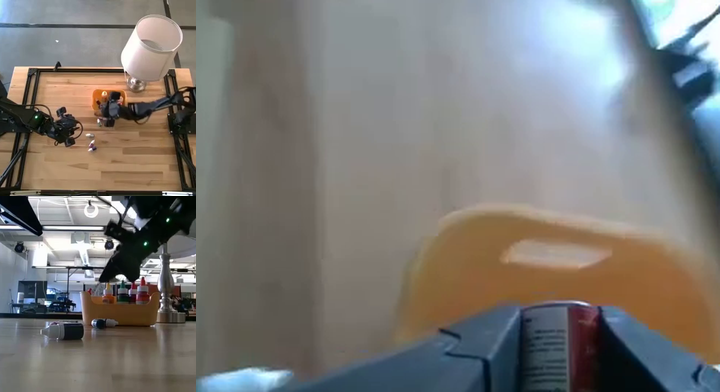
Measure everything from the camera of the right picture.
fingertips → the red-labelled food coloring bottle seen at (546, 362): 19 mm
